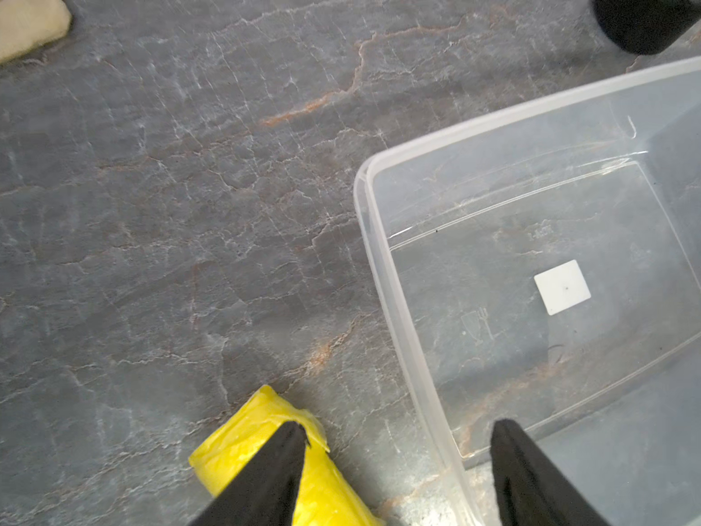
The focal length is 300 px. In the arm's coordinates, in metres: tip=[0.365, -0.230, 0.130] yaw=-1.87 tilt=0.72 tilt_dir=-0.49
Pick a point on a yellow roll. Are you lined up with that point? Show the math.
Yellow roll: at (238, 448)
Spot straight below the gripper: (365, 386)
Offset right in the image ≈ -0.065 m
Offset up in the image ≈ -0.020 m
Image right, in the arm's axes = (cos(yaw), sin(yaw)) = (cos(-1.87), sin(-1.87)) = (-0.295, -0.956)
Image up, in the arm's axes = (-sin(yaw), cos(yaw)) = (0.956, -0.295)
Move = offset right * image right + offset up * image up = -0.065 * (-0.295, -0.956) + (-0.020) * (0.956, -0.295) = (0.000, 0.068) m
Goal = tip + move = (0.365, -0.230) + (0.000, 0.068) = (0.365, -0.162) m
Length of the move = sqrt(0.000^2 + 0.068^2) = 0.068 m
Lined up (within 0.02 m)? 0.068 >= 0.02, so no
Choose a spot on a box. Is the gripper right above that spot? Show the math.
Box: at (611, 224)
Spot straight below the gripper: (365, 386)
Offset right in the image ≈ 0.206 m
Offset up in the image ≈ 0.116 m
Image right, in the arm's axes = (cos(yaw), sin(yaw)) = (cos(-1.87), sin(-1.87)) = (-0.295, -0.956)
Image up, in the arm's axes = (-sin(yaw), cos(yaw)) = (0.956, -0.295)
Move = offset right * image right + offset up * image up = 0.206 * (-0.295, -0.956) + 0.116 * (0.956, -0.295) = (0.050, -0.231) m
Goal = tip + move = (0.365, -0.230) + (0.050, -0.231) = (0.415, -0.461) m
Length of the move = sqrt(0.050^2 + (-0.231)^2) = 0.236 m
Lined up (within 0.02 m)? 0.236 >= 0.02, so no
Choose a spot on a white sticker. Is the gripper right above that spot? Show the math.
White sticker: at (562, 287)
Spot straight below the gripper: (365, 386)
Offset right in the image ≈ 0.155 m
Offset up in the image ≈ 0.065 m
Image right, in the arm's axes = (cos(yaw), sin(yaw)) = (cos(-1.87), sin(-1.87)) = (-0.295, -0.956)
Image up, in the arm's axes = (-sin(yaw), cos(yaw)) = (0.956, -0.295)
Move = offset right * image right + offset up * image up = 0.155 * (-0.295, -0.956) + 0.065 * (0.956, -0.295) = (0.016, -0.167) m
Goal = tip + move = (0.365, -0.230) + (0.016, -0.167) = (0.381, -0.397) m
Length of the move = sqrt(0.016^2 + (-0.167)^2) = 0.168 m
Lined up (within 0.02 m)? 0.168 >= 0.02, so no
